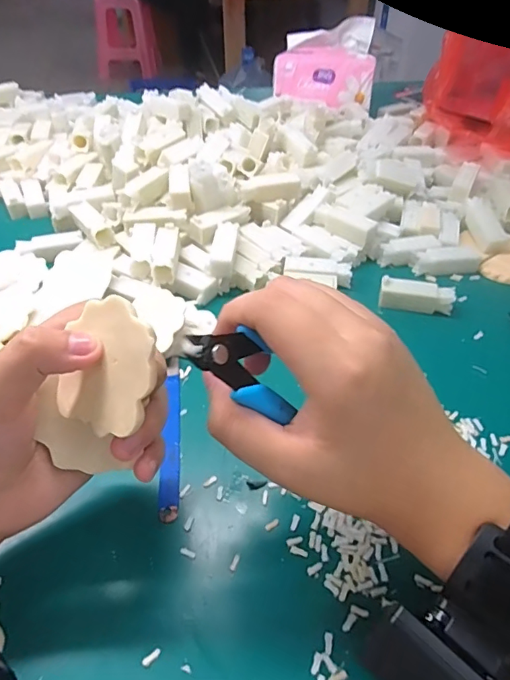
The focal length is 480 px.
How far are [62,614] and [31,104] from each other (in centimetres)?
69.7

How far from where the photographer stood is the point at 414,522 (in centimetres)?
20.2

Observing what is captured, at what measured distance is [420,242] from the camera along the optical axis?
469 mm

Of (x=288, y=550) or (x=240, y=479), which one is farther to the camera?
(x=240, y=479)

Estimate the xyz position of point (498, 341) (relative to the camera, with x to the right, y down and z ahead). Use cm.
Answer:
(19.8, 0.1, 39.2)

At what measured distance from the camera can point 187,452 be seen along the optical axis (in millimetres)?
315

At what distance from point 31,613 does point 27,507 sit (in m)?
0.059

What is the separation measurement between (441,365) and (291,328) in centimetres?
23.0

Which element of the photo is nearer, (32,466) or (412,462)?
(412,462)

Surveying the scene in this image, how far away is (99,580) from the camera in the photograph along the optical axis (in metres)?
0.259

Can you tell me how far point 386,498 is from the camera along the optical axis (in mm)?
199

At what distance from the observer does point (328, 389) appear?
0.606 ft

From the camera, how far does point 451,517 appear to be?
0.668ft

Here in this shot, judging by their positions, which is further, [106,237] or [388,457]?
[106,237]

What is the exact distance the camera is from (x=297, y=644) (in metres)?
0.236

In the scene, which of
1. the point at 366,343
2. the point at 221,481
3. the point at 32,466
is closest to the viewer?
the point at 366,343

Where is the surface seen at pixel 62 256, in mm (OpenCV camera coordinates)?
(-169, -73, 426)

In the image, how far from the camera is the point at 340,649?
0.235m

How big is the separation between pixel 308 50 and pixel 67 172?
39.7 cm

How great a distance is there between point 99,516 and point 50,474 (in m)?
0.060

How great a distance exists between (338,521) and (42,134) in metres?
0.581

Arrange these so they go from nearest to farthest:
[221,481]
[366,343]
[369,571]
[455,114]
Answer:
[366,343], [369,571], [221,481], [455,114]

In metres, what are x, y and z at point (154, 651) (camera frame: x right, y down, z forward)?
(-0.049, 0.150, 0.234)
